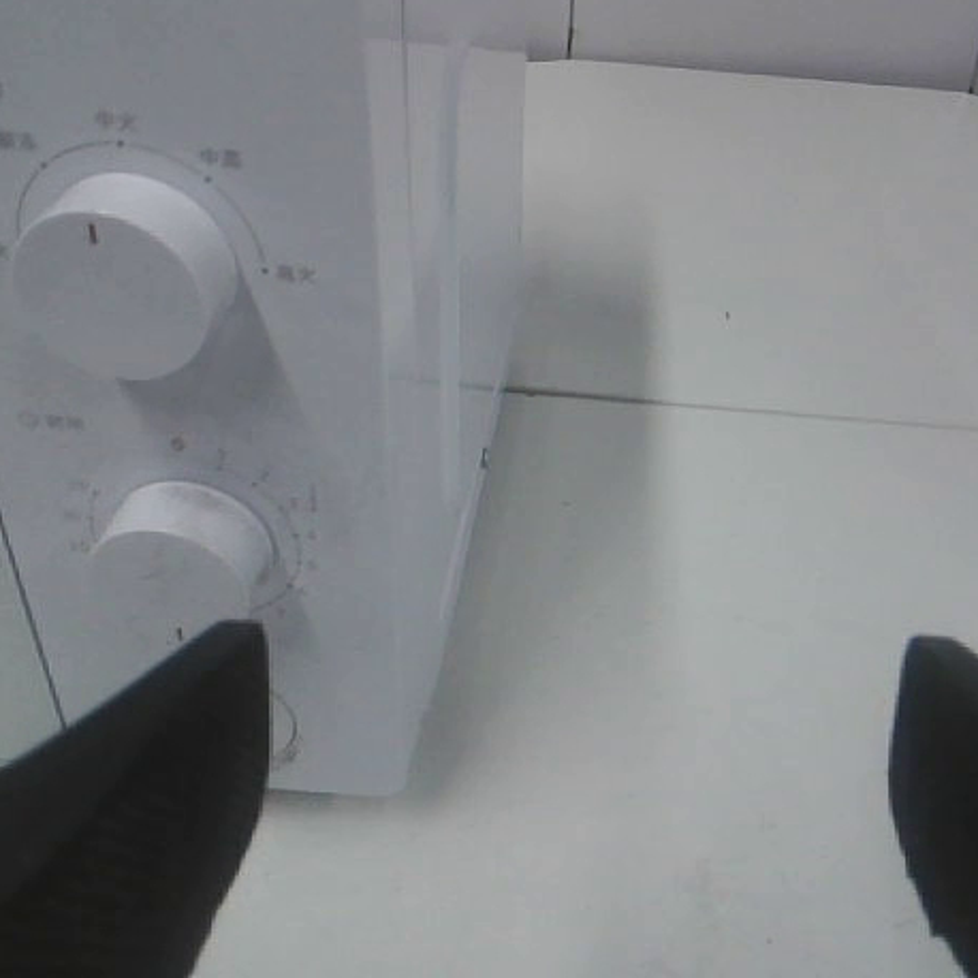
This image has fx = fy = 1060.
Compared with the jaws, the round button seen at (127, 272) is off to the left.
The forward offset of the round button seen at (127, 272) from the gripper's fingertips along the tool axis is 0.095 meters.
